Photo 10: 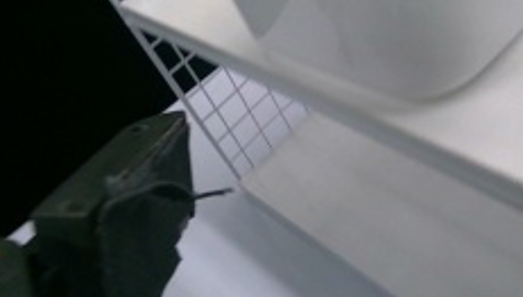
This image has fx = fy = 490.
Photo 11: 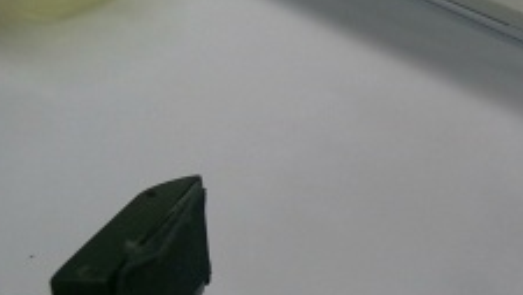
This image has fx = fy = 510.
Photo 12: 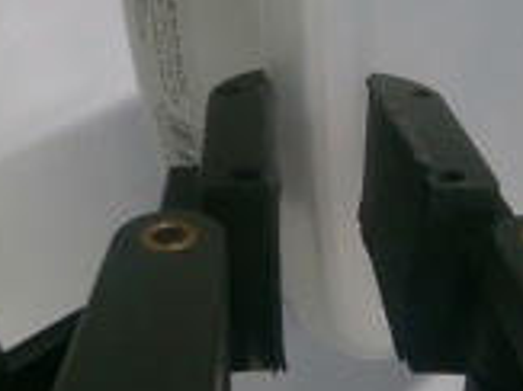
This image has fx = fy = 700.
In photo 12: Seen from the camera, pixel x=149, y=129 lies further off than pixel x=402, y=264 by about 0.083 m.
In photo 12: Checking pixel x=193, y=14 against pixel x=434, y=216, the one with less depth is pixel x=434, y=216.
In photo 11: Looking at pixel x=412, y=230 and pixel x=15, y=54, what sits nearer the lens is pixel x=412, y=230.
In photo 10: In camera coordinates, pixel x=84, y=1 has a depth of 0.909 m.
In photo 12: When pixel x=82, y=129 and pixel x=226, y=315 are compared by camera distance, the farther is pixel x=82, y=129.
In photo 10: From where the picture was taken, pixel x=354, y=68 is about 0.175 m away.
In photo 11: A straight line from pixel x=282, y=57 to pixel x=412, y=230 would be 0.116 m long.
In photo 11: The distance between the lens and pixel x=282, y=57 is 0.261 m.
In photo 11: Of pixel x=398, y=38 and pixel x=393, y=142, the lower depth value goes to pixel x=393, y=142.
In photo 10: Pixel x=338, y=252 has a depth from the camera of 0.359 m.
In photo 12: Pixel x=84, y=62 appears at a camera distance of 0.189 m.
